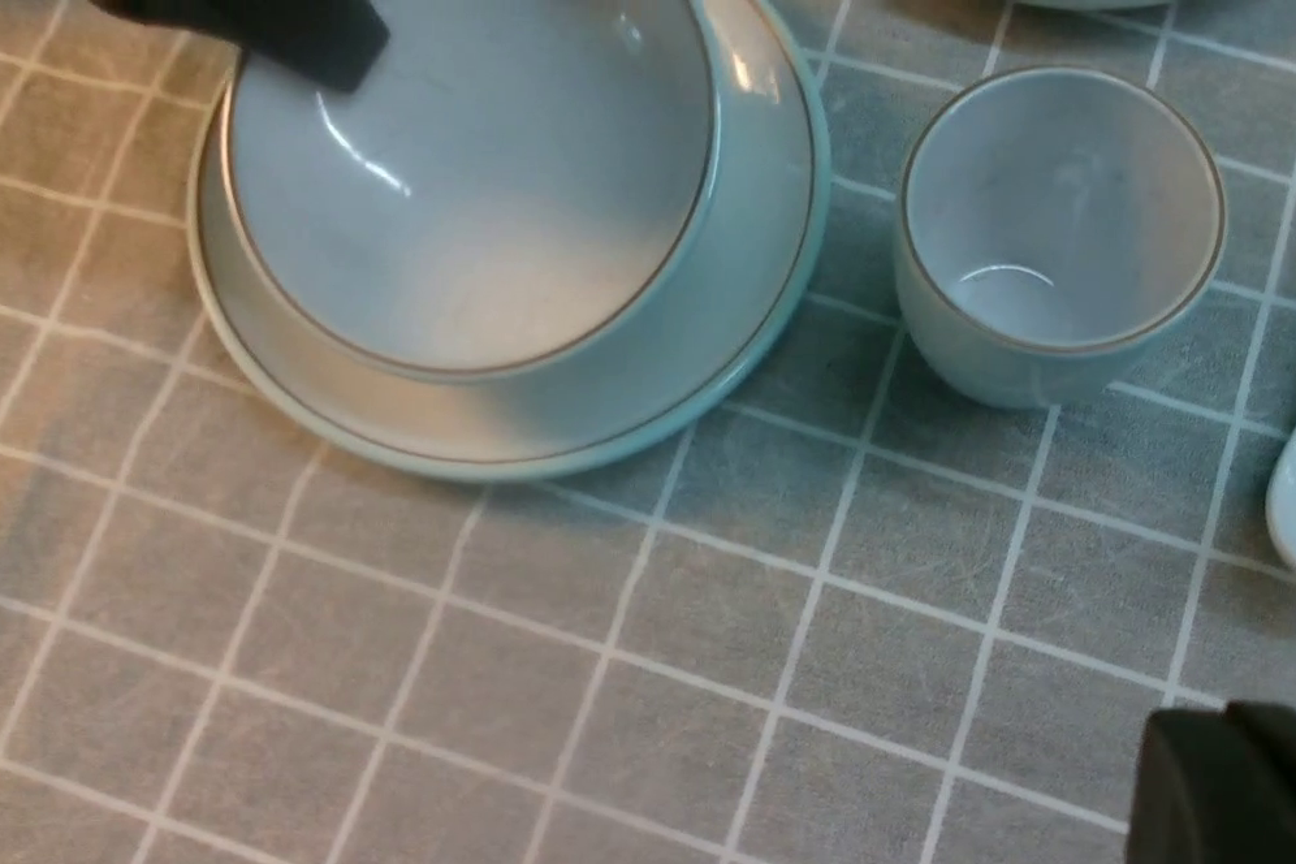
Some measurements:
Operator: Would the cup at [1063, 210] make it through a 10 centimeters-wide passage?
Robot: Yes.
